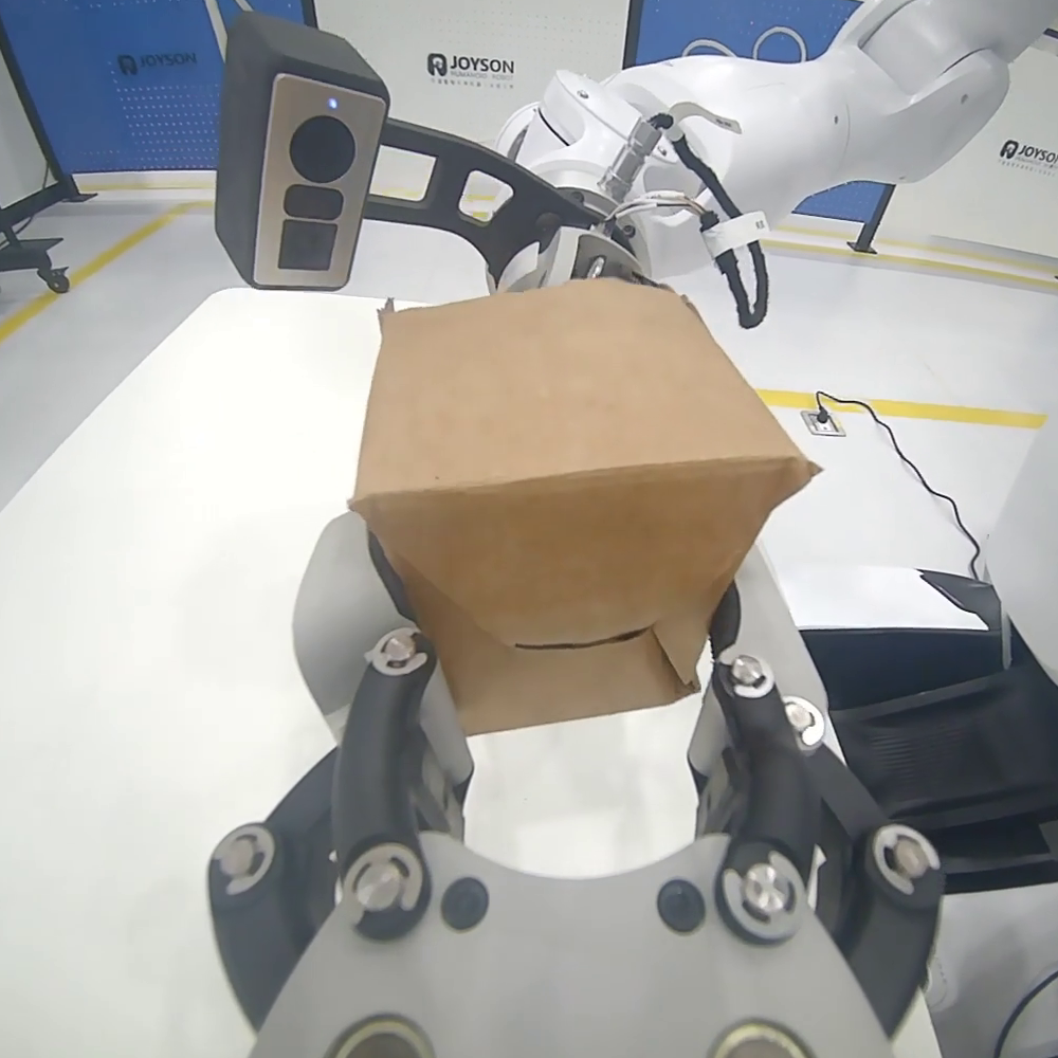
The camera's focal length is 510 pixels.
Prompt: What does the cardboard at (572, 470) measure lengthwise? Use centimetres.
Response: 10.9

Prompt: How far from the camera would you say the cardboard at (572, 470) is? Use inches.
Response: 3.2

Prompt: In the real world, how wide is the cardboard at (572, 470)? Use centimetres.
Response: 7.4

